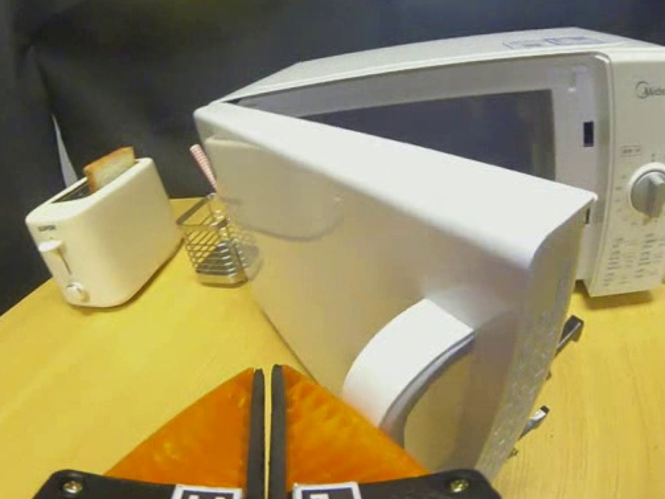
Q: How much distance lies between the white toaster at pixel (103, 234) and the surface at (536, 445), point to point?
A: 50.4 cm
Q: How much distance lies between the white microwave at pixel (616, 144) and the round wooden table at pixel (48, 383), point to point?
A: 57.6 cm
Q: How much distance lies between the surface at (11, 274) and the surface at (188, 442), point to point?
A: 98.8 cm
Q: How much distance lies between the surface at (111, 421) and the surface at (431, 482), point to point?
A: 35.2 cm
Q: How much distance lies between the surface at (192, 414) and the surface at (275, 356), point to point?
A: 27.4 cm
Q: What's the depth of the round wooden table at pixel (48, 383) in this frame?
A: 38.1 cm
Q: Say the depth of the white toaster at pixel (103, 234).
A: 47.2 cm
